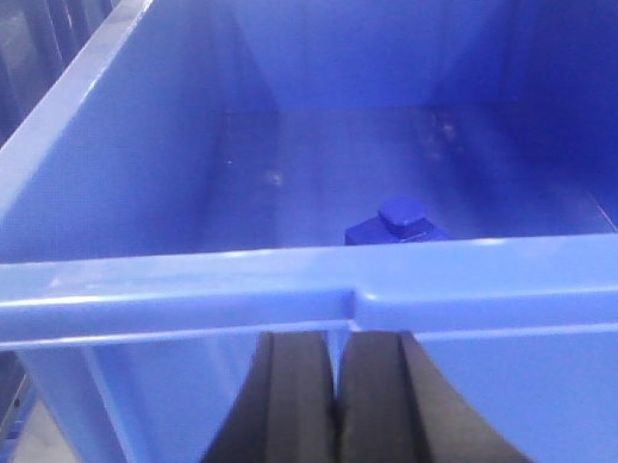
Is the camera closer to the point at column 123, row 319 than to the point at column 354, row 131?
Options: Yes | No

Yes

Compute the depth of the point at column 428, row 238 in camera coordinates.
Options: 46.5 cm | 32.1 cm | 67.3 cm

32.1 cm

Say which is nearer to the lens: the point at column 487, row 171 or the point at column 111, row 281.
Options: the point at column 111, row 281 | the point at column 487, row 171

the point at column 111, row 281

Compute the depth of the point at column 332, row 286 in camera coordinates.
Options: 15.2 cm | 7.3 cm

15.2 cm

Less than 81 cm between the lens and the point at column 512, row 229?
Options: Yes | No

Yes

